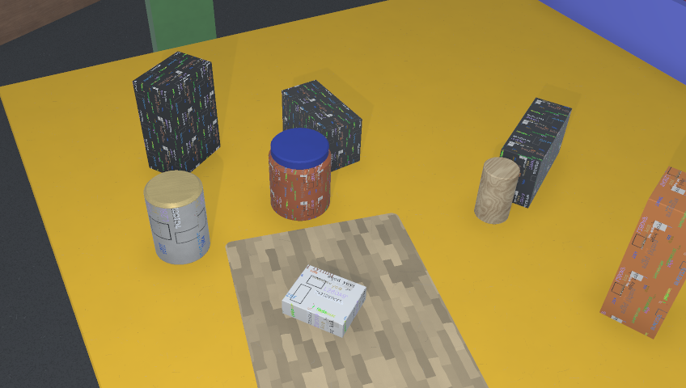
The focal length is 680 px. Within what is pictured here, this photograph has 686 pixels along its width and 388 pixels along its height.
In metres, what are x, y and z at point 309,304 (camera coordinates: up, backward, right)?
(-0.136, -0.832, -0.041)

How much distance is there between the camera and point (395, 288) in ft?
2.918

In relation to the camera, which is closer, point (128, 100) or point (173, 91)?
point (173, 91)

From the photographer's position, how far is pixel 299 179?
0.925 metres

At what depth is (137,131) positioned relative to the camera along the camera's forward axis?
1138mm

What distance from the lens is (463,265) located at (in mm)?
926

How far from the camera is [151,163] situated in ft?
3.459

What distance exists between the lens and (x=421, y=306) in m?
0.868

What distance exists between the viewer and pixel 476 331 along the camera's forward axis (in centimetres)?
84.1

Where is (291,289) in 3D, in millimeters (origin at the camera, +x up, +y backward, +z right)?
(-120, -849, -64)

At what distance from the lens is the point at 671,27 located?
1.300 m

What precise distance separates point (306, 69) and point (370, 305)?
1.958 ft

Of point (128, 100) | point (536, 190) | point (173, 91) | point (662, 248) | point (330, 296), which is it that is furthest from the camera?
point (128, 100)

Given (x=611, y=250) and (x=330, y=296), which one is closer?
(x=330, y=296)

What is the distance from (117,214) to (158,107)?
0.548 ft

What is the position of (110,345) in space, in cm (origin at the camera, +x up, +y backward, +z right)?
(-18.1, -80.7, -27.7)

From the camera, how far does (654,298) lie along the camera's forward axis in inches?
31.77

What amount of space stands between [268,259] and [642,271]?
472mm

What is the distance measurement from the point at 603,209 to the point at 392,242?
0.334m

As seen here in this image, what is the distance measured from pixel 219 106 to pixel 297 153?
1.106 feet

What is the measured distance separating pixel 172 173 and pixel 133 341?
0.715 feet

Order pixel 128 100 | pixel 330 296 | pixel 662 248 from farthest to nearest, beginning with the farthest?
pixel 128 100 > pixel 330 296 > pixel 662 248
